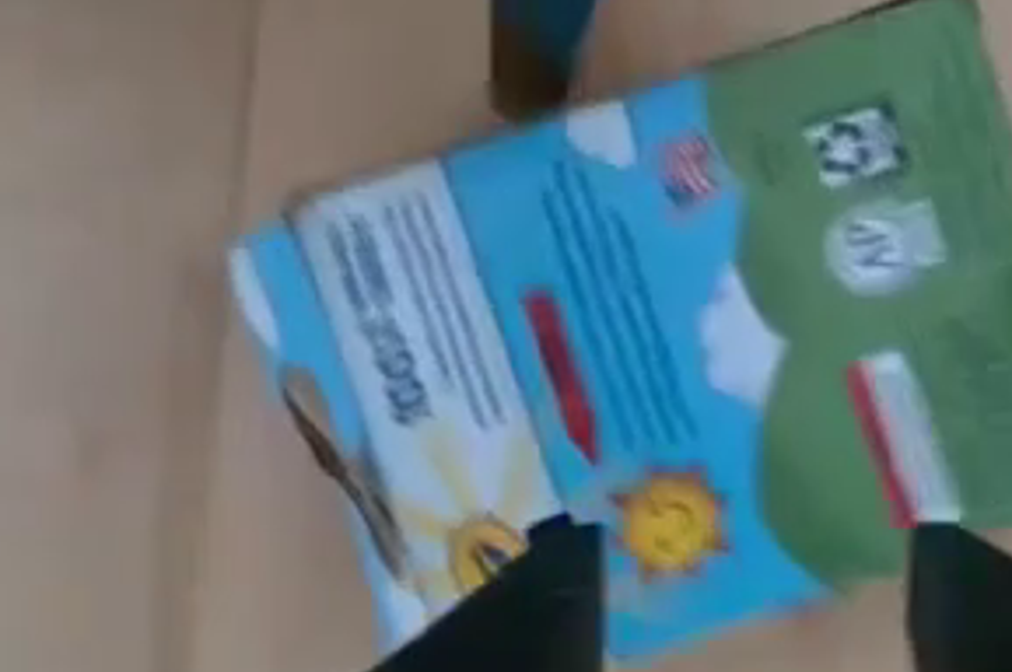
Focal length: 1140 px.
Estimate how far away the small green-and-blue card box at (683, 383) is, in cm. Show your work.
Physical size ≈ 7.2 cm
Endpoints: (590, 105), (763, 619)
Size in pixels = √((763 - 590)² + (619 - 105)²) = 542 px
Depth = focal length · physical size / size in pixels = 1140 · 7.2 / 542 = 15.1 cm
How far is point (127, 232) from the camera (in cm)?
17.3
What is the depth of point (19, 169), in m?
0.171
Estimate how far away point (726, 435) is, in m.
0.151
